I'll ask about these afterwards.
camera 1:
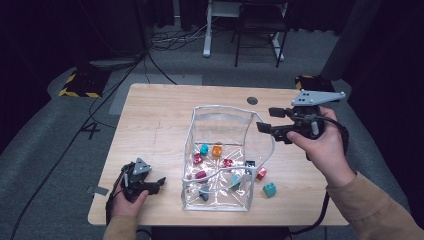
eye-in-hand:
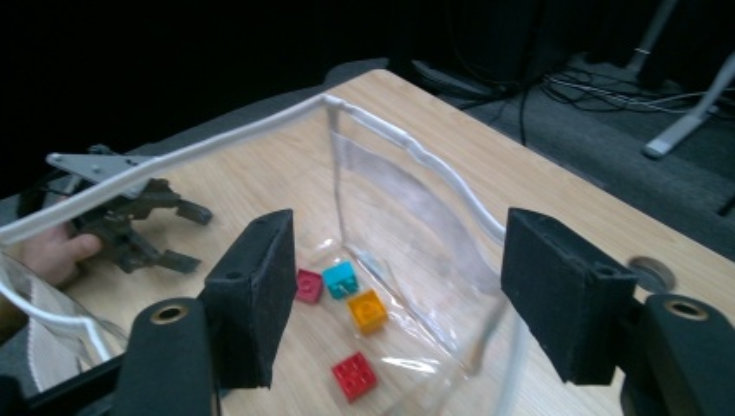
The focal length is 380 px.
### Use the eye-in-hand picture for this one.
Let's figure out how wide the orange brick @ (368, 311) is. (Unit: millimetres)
32

